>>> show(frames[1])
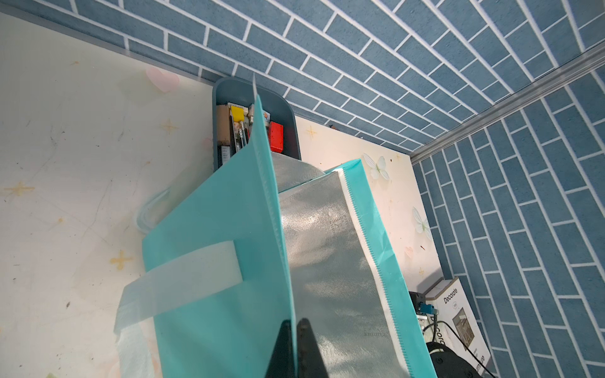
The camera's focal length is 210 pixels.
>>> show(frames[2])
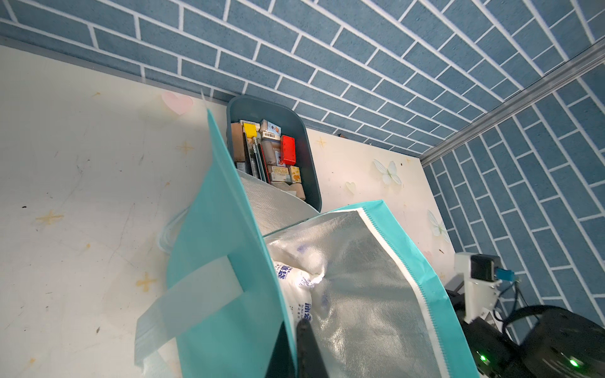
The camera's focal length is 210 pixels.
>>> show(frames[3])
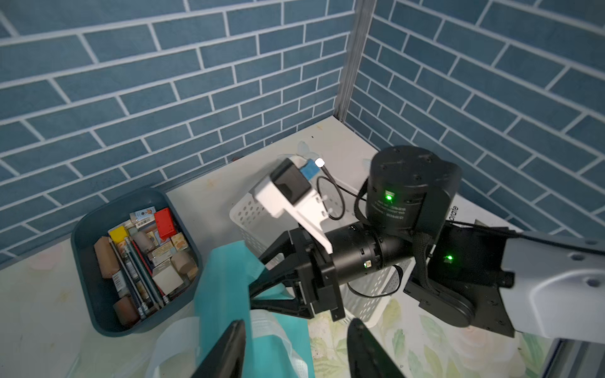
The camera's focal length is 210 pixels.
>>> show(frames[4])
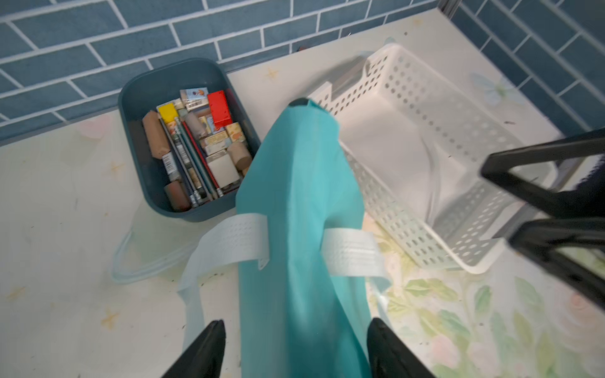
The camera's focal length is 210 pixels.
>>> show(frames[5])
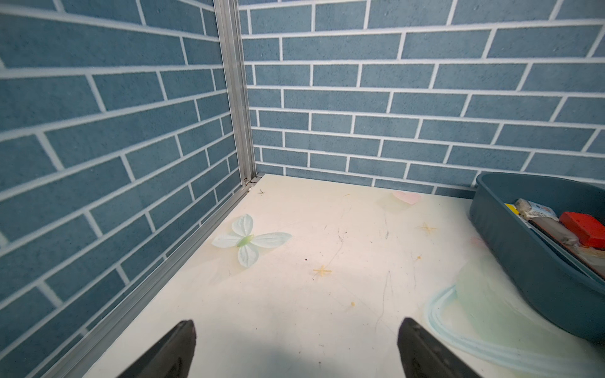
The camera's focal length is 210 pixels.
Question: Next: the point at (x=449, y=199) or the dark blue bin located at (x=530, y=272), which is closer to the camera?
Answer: the dark blue bin located at (x=530, y=272)

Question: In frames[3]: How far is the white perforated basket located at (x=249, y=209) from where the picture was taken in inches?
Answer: roughly 17.4 inches

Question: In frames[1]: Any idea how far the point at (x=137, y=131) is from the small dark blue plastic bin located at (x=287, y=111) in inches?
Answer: roughly 10.8 inches

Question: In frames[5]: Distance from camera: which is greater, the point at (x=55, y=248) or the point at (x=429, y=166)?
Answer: the point at (x=429, y=166)

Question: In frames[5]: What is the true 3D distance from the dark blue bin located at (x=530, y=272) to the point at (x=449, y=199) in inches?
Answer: roughly 8.3 inches

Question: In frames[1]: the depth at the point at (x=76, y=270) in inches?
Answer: roughly 10.3 inches

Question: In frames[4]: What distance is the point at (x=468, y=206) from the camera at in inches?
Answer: roughly 13.6 inches

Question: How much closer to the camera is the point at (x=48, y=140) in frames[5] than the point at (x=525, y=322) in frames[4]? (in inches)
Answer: 4.0 inches

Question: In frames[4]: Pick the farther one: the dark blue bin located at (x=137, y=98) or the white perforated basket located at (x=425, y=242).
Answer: the dark blue bin

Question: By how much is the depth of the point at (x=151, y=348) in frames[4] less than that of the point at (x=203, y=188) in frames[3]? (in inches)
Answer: 10.1 inches

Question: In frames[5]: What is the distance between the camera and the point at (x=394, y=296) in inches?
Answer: roughly 9.7 inches

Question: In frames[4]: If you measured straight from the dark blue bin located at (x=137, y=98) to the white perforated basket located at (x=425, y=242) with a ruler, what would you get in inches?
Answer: roughly 18.7 inches

